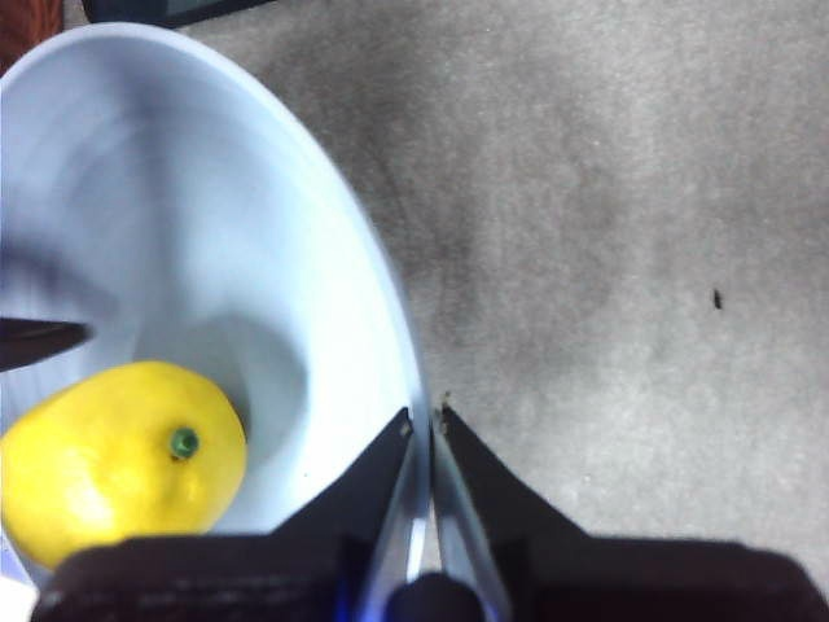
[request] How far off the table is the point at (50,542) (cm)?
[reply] 10.3 centimeters
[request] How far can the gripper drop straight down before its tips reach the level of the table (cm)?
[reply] 8.1 centimeters
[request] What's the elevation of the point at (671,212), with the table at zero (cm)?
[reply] 0.0 centimeters
